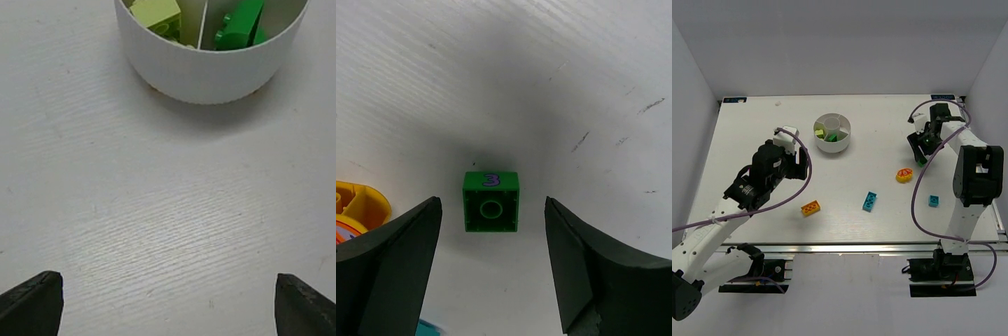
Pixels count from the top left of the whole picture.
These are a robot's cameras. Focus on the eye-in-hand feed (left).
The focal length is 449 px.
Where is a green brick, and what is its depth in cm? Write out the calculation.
Pixel: (239, 23)
Endpoints: (239, 1), (239, 48)
Span in pixels = 48 - 1 = 47 px
Physical span ~ 3.1 cm
Depth = focal length * physical span / span in pixels = 449 * 3.1 / 47 = 29.6 cm
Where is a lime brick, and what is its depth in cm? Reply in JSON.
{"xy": [154, 11], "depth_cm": 31.1}
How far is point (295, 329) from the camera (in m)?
0.121
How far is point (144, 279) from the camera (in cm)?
35.6
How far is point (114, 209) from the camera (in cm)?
36.9
